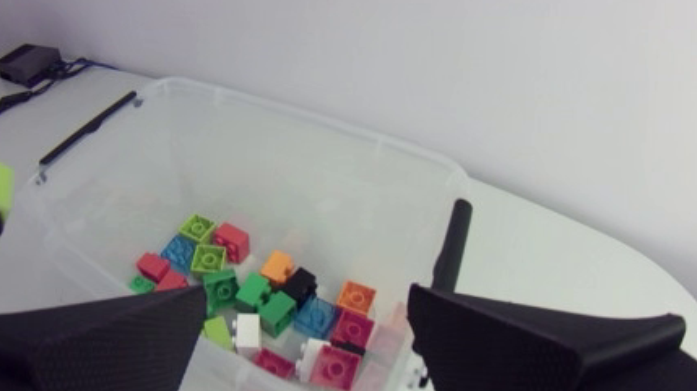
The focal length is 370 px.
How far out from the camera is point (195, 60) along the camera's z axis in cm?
59.7

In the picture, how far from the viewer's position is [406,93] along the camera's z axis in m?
0.502

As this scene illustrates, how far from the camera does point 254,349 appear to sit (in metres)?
0.283

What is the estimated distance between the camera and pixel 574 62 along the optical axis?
377mm

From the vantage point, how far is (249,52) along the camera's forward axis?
548 mm

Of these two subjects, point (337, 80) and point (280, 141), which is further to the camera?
point (337, 80)

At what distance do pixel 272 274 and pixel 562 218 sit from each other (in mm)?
429

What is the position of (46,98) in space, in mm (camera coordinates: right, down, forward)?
(-644, -216, 580)

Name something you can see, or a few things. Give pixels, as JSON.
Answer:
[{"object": "clear container", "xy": [343, 137]}]

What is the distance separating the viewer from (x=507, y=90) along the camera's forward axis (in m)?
0.441

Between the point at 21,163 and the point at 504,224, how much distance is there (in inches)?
29.88

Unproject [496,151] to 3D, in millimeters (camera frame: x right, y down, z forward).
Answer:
(214, -63, 502)

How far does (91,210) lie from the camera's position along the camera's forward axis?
25.4 cm

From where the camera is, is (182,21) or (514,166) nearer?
(514,166)

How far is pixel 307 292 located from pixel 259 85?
1.266 ft

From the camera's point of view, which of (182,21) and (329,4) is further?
(182,21)

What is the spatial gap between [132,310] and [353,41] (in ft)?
1.578

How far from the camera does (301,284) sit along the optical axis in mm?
332
